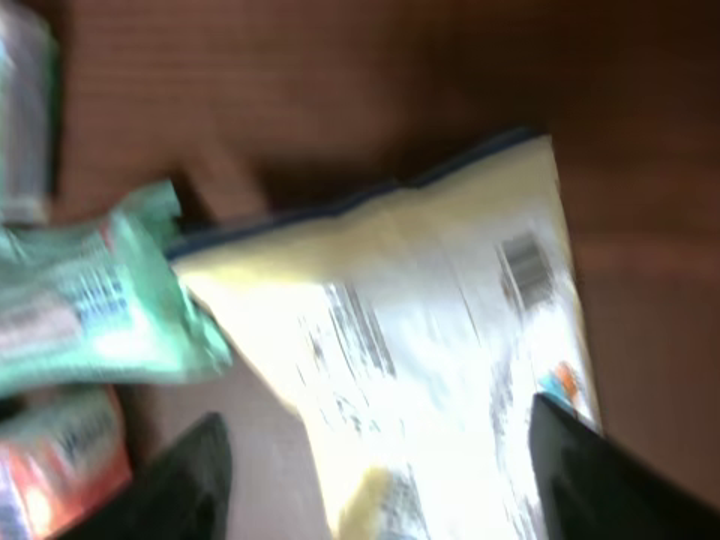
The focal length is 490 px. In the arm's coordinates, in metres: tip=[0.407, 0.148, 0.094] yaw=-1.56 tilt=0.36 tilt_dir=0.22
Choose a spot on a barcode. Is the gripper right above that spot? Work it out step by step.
Barcode: pixel (524, 254)
Where the gripper would land: (379, 365)
Gap right in the image ~ 0.045 m
Gap up in the image ~ 0.035 m
Image right, in the arm's axes = (cos(yaw), sin(yaw)) = (cos(-1.56), sin(-1.56)) = (0.011, -1.000)
Image up, in the arm's axes = (-sin(yaw), cos(yaw)) = (1.000, 0.011)
Move = gap right * image right + gap up * image up = 0.045 * (0.011, -1.000) + 0.035 * (1.000, 0.011) = (0.035, -0.045) m
New position = tip + move = (0.407, 0.148) + (0.035, -0.045) = (0.442, 0.103) m
Distance to move = sqrt(0.035**2 + (-0.045)**2) = 0.057 m
Lined up (within 0.02 m)? 0.057 >= 0.02, so no
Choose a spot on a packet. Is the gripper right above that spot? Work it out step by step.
Packet: pixel (47, 462)
Where the gripper would land: (379, 365)
Gap right in the image ~ -0.110 m
Gap up in the image ~ -0.037 m
Image right, in the arm's axes = (cos(yaw), sin(yaw)) = (cos(-1.56), sin(-1.56)) = (0.011, -1.000)
Image up, in the arm's axes = (-sin(yaw), cos(yaw)) = (1.000, 0.011)
Move = gap right * image right + gap up * image up = -0.110 * (0.011, -1.000) + (-0.037) * (1.000, 0.011) = (-0.038, 0.110) m
New position = tip + move = (0.407, 0.148) + (-0.038, 0.110) = (0.369, 0.258) m
Distance to move = sqrt((-0.038)**2 + 0.110**2) = 0.116 m
Lined up (within 0.02 m)? 0.116 >= 0.02, so no
